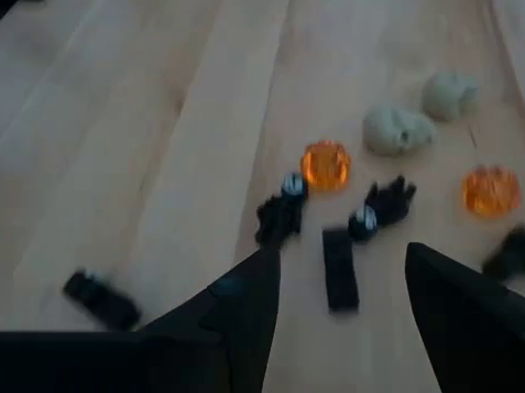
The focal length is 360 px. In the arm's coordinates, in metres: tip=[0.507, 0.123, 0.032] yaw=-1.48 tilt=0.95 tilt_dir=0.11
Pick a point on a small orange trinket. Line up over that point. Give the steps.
Small orange trinket: at (327, 157)
Going straight down, the gripper lands at: (335, 292)
Gap right in the image ≈ -0.001 m
Gap up in the image ≈ 0.061 m
Image right, in the arm's axes = (cos(yaw), sin(yaw)) = (cos(-1.48), sin(-1.48)) = (0.091, -0.996)
Image up, in the arm's axes = (-sin(yaw), cos(yaw)) = (0.996, 0.091)
Move = gap right · image right + gap up · image up = -0.001 · (0.091, -0.996) + 0.061 · (0.996, 0.091) = (0.061, 0.007) m
Goal = tip + move = (0.507, 0.123) + (0.061, 0.007) = (0.568, 0.130) m
Length of the move = √(0.061² + 0.007²) = 0.061 m
Lined up before the move (within 0.02 m)? 0.061 ≥ 0.02, so no
